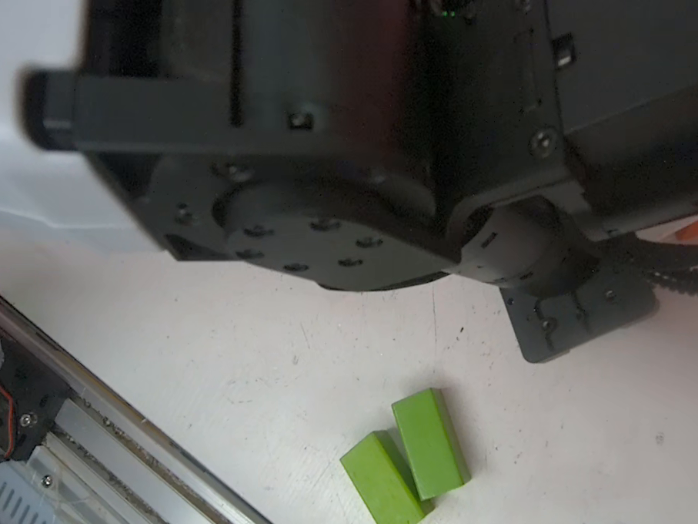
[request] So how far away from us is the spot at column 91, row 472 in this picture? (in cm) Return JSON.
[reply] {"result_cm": 44.5}
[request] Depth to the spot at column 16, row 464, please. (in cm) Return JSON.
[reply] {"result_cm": 47.3}
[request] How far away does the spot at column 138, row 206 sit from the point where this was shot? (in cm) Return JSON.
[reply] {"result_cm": 12.4}
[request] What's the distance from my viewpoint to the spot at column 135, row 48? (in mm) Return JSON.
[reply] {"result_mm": 117}
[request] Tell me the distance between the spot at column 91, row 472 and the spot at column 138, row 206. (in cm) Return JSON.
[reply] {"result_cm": 39.6}
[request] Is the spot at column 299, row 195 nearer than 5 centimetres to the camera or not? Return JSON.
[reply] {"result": false}
